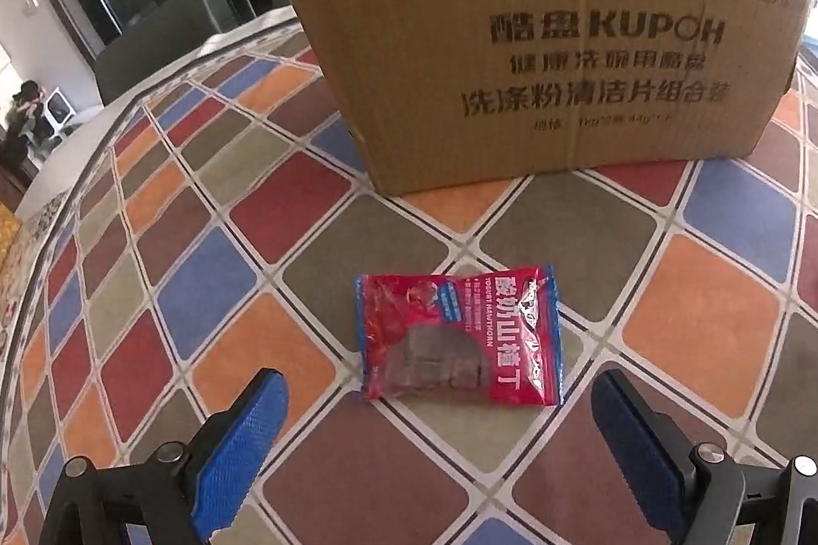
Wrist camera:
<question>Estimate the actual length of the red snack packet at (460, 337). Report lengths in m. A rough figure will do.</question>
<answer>About 0.08 metres.</answer>
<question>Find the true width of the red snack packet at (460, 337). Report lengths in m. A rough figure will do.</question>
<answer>About 0.05 metres.</answer>
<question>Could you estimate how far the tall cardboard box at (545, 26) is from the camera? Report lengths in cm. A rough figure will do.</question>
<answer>About 12 centimetres.</answer>
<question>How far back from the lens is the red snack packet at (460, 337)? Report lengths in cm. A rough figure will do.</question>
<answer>About 14 centimetres.</answer>
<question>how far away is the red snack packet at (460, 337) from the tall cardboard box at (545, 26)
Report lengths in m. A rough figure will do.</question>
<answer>About 0.12 metres.</answer>
